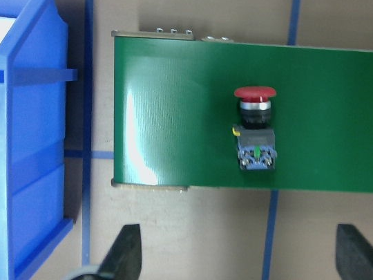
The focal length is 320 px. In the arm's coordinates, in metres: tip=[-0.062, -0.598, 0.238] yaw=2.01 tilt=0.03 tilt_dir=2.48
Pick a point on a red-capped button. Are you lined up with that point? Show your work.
Red-capped button: pixel (255, 129)
Where the gripper would land: (225, 154)
Gap right in the image ≈ 0.031 m
Gap up in the image ≈ 0.028 m
Image right, in the arm's axes = (cos(yaw), sin(yaw)) = (cos(2.01), sin(2.01)) = (-0.425, 0.905)
Image up, in the arm's axes = (-sin(yaw), cos(yaw)) = (-0.905, -0.425)
Move = gap right × image right + gap up × image up = 0.031 × (-0.425, 0.905) + 0.028 × (-0.905, -0.425) = (-0.039, 0.016) m
Goal = tip + move = (-0.062, -0.598) + (-0.039, 0.016) = (-0.101, -0.582) m
Length of the move = √((-0.039)² + 0.016²) = 0.042 m
Lined up (within 0.02 m)? 0.042 ≥ 0.02, so no
